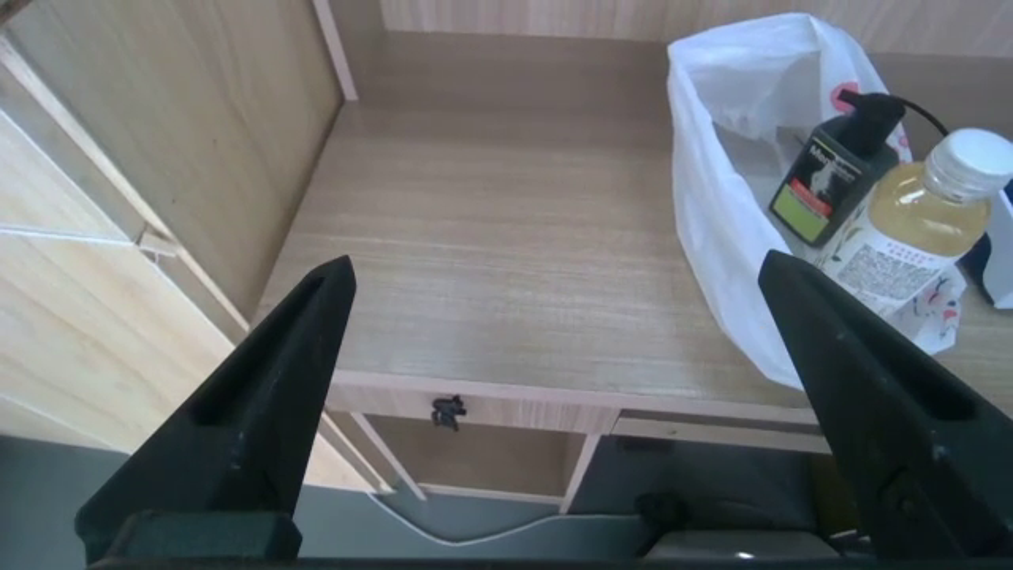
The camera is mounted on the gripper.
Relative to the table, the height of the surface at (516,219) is 0 centimetres.
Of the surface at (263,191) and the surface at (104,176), the surface at (263,191) is lower.
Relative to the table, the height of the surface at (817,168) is 7 centimetres.
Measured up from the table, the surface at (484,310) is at 0 centimetres.
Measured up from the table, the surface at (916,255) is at 11 centimetres.
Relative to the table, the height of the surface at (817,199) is 5 centimetres.
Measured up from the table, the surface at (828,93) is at 8 centimetres.
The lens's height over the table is 36 centimetres.
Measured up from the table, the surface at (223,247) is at 4 centimetres.
